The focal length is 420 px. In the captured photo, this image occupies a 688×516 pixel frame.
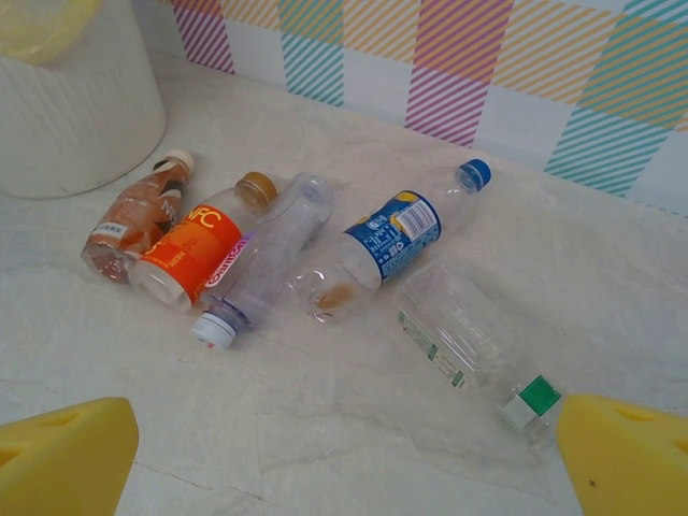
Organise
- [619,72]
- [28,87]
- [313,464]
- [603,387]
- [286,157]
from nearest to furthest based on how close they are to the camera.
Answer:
[313,464] → [603,387] → [28,87] → [619,72] → [286,157]

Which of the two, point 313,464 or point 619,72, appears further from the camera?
point 619,72

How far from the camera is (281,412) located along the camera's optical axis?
1.067 ft

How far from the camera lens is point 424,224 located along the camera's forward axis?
0.366 m

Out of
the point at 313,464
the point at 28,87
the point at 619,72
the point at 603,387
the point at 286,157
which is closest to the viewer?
the point at 313,464

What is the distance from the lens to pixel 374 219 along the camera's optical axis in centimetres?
36.0

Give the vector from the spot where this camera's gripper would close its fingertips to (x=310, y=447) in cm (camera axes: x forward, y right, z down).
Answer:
(21.7, -2.3, 10.3)

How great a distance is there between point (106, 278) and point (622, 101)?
520mm

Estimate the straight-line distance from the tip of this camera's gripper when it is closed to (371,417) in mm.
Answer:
245

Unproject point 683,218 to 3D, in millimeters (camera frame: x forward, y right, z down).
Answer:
(433, 356, -42)

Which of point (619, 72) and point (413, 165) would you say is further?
point (413, 165)

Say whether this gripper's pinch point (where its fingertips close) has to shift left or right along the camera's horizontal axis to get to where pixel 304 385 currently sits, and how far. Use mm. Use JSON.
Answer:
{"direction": "left", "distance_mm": 29}

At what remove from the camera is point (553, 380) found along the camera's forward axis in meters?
0.336

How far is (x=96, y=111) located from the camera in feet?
1.354

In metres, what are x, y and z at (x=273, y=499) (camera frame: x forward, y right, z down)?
(0.290, -0.045, 0.166)

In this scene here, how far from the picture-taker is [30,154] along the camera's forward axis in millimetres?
409

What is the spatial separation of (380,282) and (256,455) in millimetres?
163

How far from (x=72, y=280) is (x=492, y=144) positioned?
47.2 cm

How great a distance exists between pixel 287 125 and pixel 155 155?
0.164 metres

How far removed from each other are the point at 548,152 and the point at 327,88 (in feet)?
0.923

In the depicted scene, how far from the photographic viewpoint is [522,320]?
0.367 meters

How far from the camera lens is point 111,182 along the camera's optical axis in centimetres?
47.8

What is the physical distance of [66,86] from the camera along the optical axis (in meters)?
0.375

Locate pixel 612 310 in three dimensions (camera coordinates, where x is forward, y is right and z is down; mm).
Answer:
(372, 243, 45)

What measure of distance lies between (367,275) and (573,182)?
0.284m

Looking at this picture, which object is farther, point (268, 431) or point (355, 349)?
point (355, 349)

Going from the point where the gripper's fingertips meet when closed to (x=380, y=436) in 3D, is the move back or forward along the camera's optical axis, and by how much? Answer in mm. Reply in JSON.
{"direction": "forward", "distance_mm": 221}
